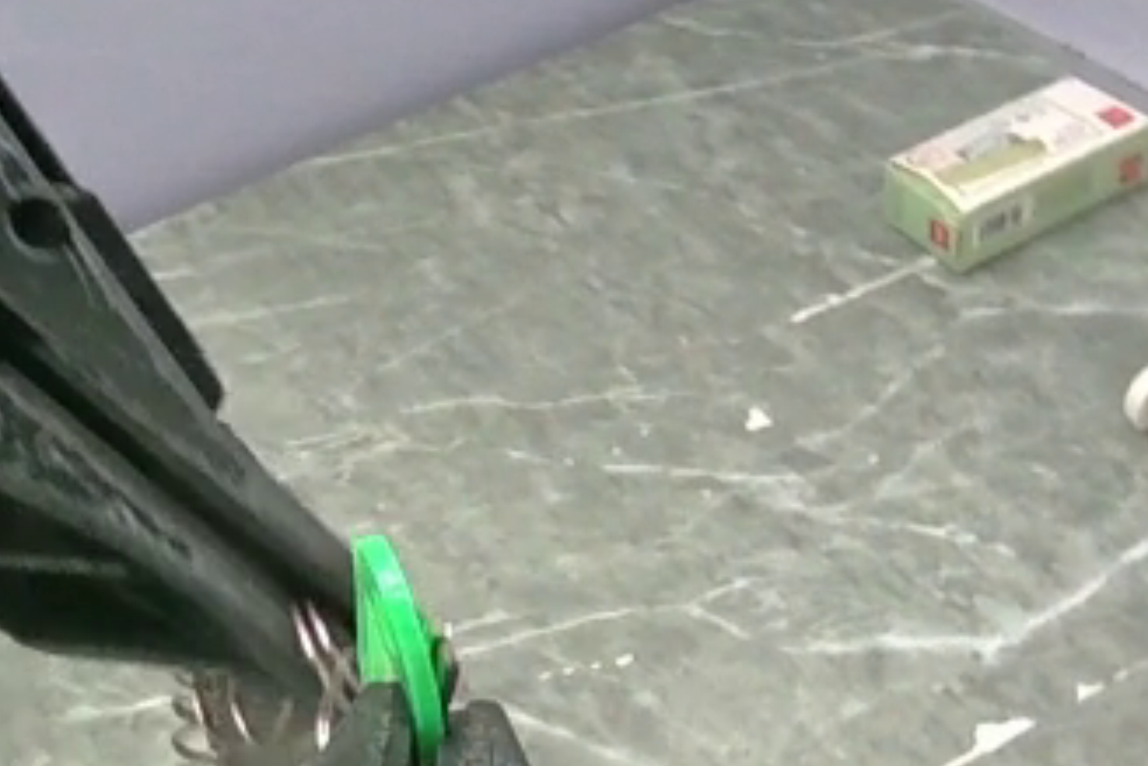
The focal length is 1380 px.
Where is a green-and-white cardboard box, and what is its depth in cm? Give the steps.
Location: (1055, 152)
Opposite edges: (902, 229), (1137, 112)
Apparent size = sqrt((1137 - 902)^2 + (229 - 112)^2) = 263 px
Physical size: about 11.7 cm
Distance from the camera = focal length * physical size / apparent size = 1380 * 11.7 / 263 = 61.4 cm
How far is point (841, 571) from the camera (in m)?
0.535
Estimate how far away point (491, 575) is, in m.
0.564
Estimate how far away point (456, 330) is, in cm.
66.7
